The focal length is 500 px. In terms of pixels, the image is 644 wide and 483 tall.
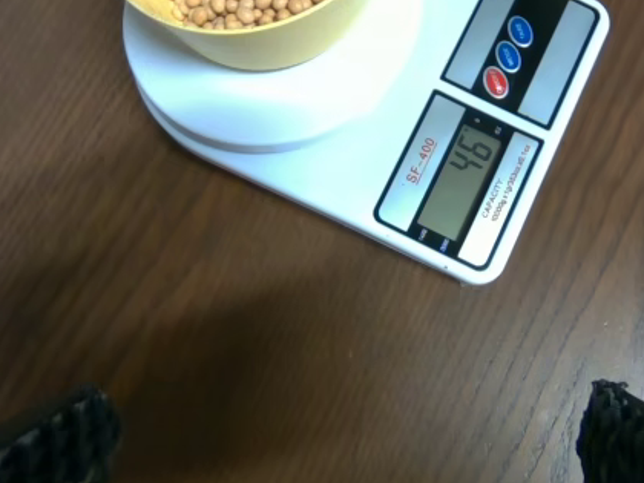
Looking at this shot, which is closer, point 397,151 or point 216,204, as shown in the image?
point 397,151

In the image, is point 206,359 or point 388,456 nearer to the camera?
point 388,456

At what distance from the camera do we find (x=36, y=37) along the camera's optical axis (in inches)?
11.58

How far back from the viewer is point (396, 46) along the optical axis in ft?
0.724

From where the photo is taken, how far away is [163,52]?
0.755 feet

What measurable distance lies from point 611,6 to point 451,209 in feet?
0.466

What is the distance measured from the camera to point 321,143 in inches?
8.94

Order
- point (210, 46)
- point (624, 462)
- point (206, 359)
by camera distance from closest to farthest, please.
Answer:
point (624, 462) → point (210, 46) → point (206, 359)

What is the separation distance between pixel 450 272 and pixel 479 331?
0.032 meters

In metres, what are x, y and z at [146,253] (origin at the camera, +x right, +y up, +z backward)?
(-0.087, -0.006, -0.253)

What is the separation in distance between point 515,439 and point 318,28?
0.187 meters

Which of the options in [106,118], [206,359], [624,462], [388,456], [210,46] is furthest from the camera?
[106,118]

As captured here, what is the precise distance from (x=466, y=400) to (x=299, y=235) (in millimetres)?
108

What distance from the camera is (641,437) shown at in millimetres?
78

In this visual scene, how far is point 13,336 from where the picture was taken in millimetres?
254

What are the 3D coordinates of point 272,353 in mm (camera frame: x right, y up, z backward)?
(-23, -52, -232)

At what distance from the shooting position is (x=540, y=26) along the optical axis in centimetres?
22.9

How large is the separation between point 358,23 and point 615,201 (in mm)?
143

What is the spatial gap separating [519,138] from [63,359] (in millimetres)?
239

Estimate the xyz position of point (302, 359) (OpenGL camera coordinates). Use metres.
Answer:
(-0.008, -0.054, -0.229)

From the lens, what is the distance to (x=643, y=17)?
0.788 feet

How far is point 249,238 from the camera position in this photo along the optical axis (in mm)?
246

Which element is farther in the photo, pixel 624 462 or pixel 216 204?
pixel 216 204
